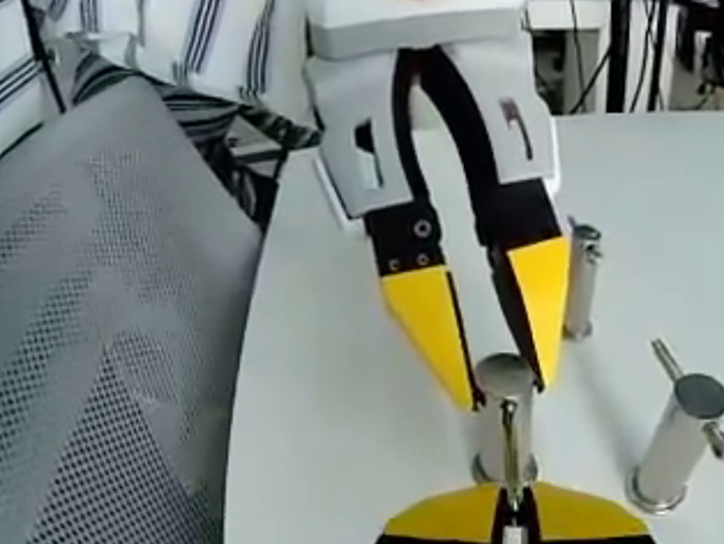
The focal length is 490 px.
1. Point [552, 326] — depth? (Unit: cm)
Approximately 14.6 cm.
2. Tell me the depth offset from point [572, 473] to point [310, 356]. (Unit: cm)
Approximately 8.9 cm.
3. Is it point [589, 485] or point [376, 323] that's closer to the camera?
Point [589, 485].
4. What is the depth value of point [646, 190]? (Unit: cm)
Approximately 34.4 cm.
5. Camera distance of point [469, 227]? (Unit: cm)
Approximately 34.1 cm.
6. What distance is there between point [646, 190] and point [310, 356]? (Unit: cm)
Approximately 29.1 cm.
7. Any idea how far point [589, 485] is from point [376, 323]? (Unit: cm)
Approximately 14.5 cm.
